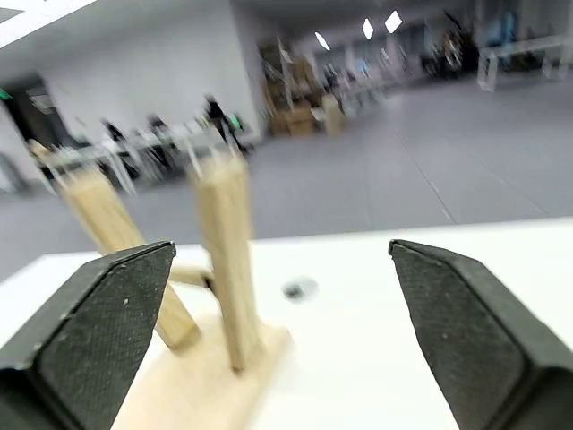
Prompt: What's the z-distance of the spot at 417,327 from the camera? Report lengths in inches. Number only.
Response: 3

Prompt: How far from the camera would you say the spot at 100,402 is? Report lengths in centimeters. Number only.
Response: 6

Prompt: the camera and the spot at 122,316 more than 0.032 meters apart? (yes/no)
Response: yes

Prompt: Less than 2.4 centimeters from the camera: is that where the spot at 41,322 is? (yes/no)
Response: no

